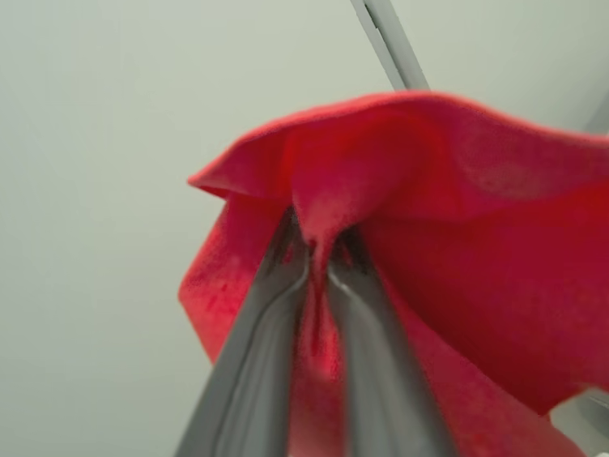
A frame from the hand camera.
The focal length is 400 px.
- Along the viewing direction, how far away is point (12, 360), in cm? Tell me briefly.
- About 41.1cm from the camera.
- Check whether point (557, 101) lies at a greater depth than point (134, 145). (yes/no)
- Yes.
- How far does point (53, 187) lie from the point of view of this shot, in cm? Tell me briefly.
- About 41.0cm.
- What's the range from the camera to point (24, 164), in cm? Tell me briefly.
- Roughly 39.2cm from the viewpoint.
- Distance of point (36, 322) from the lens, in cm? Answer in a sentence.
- It's about 41.9cm away.
